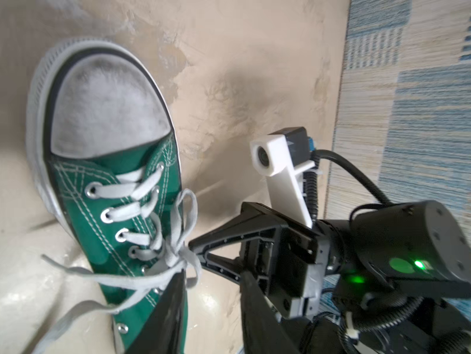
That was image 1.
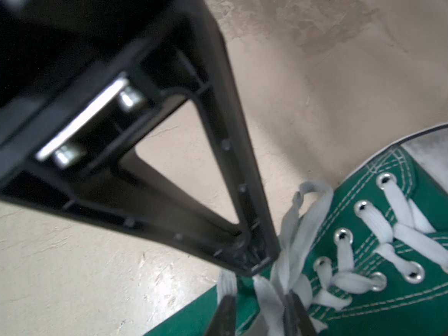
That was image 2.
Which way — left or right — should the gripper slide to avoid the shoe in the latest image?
left

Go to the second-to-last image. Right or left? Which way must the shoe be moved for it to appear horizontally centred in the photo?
right

